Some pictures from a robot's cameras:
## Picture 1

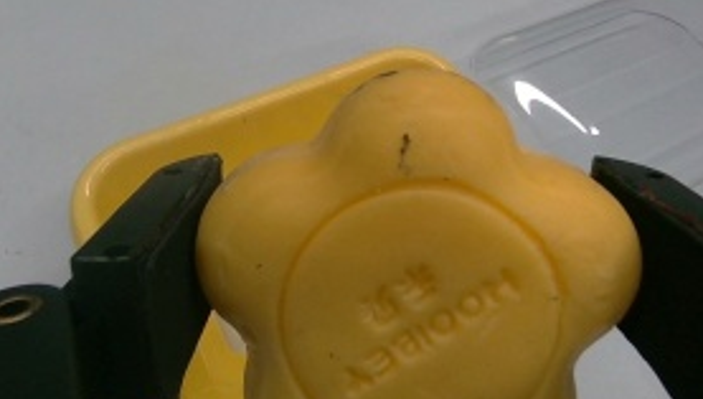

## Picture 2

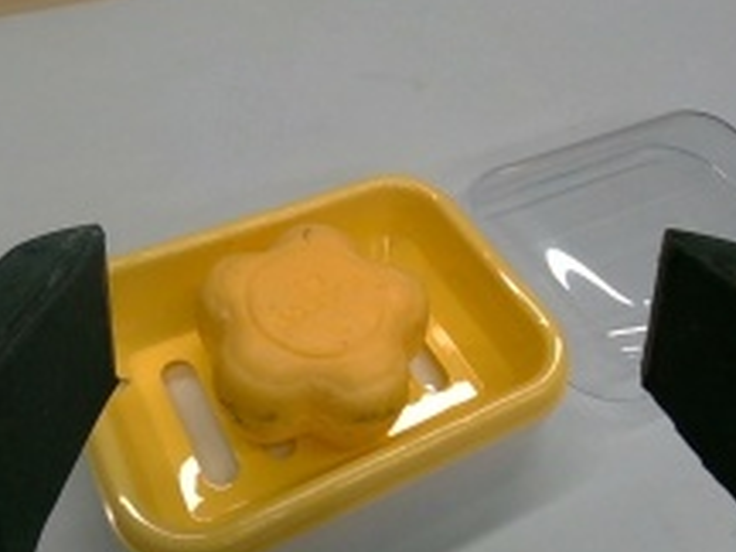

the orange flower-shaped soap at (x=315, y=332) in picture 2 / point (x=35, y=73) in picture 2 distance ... 21 cm
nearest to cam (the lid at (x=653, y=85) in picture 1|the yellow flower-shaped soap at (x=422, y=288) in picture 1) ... the yellow flower-shaped soap
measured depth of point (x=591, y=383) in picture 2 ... 25 cm
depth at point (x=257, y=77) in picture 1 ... 22 cm
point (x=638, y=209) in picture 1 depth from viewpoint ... 8 cm
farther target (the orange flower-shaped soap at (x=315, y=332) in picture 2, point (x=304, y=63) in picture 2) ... point (x=304, y=63) in picture 2
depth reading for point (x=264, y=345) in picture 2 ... 19 cm
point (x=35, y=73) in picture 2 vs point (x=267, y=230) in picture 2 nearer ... point (x=267, y=230) in picture 2
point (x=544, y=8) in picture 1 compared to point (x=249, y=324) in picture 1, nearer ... point (x=249, y=324) in picture 1
